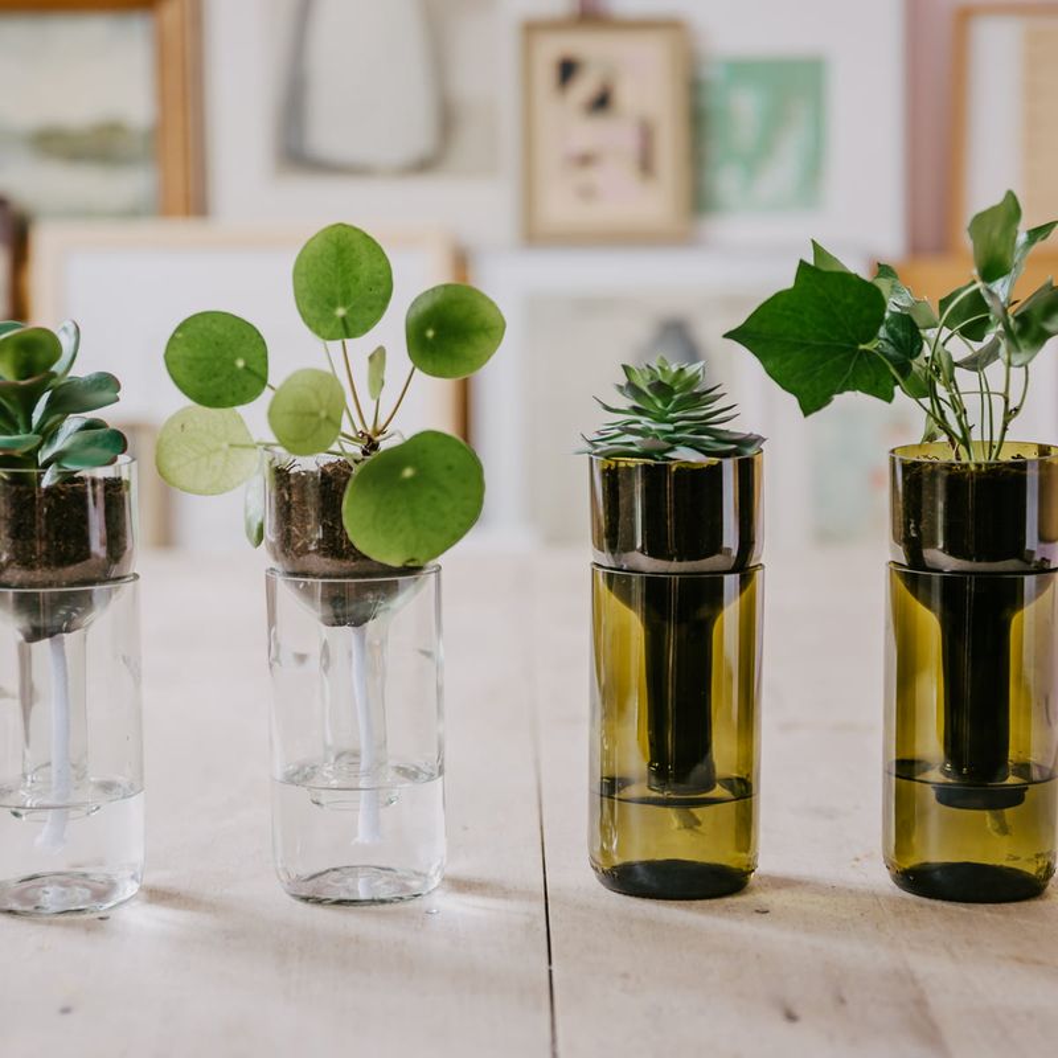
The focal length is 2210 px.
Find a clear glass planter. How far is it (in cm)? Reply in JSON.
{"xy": [357, 735], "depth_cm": 96.8}
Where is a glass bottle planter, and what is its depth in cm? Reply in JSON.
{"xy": [676, 673], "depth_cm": 95.1}
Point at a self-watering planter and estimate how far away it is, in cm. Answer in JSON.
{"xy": [343, 557], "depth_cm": 93.6}
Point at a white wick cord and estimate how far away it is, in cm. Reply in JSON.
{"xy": [58, 749], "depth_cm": 95.8}
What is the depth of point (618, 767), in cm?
96.1
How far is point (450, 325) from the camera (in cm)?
92.8
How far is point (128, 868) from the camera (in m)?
0.969
